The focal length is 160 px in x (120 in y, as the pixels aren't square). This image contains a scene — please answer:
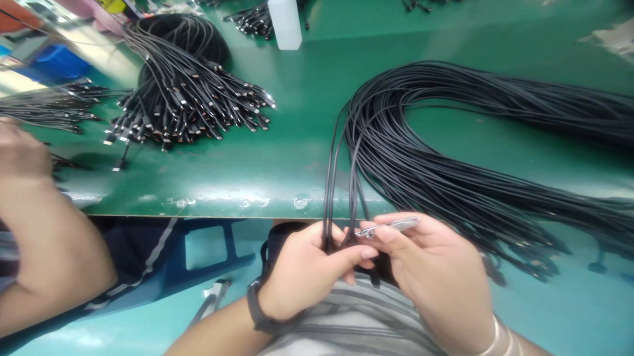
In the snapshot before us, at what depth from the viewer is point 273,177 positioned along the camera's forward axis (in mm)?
250

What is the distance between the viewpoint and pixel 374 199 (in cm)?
21.9

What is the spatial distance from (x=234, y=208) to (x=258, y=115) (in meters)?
0.23

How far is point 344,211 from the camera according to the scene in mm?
216

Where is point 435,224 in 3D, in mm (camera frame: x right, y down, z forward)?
(108, 55, 135)

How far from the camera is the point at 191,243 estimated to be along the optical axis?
0.99 meters

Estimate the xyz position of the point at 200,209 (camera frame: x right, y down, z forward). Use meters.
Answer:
(-0.167, 0.065, 0.236)

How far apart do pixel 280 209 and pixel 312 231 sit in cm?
8.1

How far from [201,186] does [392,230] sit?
27.8cm

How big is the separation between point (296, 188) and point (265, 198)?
0.05 metres

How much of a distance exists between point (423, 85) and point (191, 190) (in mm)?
471

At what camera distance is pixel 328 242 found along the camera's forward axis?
0.524 ft

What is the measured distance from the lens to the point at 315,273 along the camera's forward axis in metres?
0.14

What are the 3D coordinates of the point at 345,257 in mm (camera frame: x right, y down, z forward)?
(32, 97, 142)

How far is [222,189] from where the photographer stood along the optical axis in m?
0.25

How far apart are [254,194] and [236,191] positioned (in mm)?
31

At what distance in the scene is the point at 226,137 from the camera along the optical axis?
0.966 ft

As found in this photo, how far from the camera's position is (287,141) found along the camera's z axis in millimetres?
284
